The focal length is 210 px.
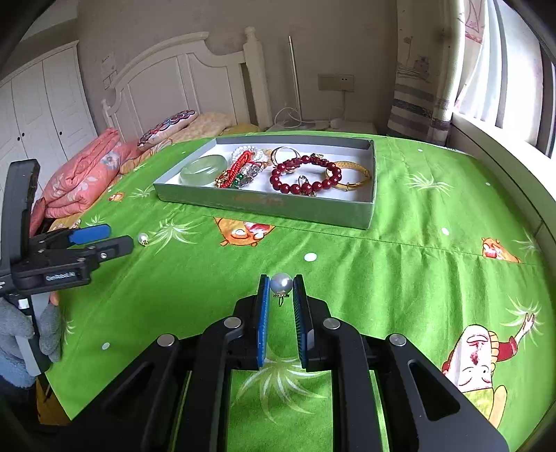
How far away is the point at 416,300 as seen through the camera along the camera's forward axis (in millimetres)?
130

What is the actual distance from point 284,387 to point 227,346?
0.239 feet

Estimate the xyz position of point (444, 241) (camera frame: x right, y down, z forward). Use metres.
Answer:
(0.160, 0.011, 0.163)

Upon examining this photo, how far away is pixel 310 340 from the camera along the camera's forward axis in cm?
6.9

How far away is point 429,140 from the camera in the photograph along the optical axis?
1.460 ft

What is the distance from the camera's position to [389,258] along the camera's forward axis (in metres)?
0.163

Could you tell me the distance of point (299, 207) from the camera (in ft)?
0.665

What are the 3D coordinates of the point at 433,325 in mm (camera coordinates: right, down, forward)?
(110, 68, 113)

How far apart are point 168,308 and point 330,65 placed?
110.5 centimetres

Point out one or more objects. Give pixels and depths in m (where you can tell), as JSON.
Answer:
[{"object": "dark red bead bracelet", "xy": [304, 173]}, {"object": "folded pink quilt", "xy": [87, 173]}, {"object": "gold bangle", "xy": [358, 171]}, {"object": "shallow grey box", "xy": [263, 205], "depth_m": 0.218}]

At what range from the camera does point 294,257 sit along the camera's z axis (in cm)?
18.2

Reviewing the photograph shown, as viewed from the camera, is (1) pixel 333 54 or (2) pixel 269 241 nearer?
(2) pixel 269 241

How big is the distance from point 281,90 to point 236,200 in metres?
0.984

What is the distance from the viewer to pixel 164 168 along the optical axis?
0.391m

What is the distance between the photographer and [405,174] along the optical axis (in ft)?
0.856

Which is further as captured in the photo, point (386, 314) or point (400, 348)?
point (386, 314)

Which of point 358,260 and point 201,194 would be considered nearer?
point 358,260

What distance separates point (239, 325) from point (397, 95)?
0.844 m
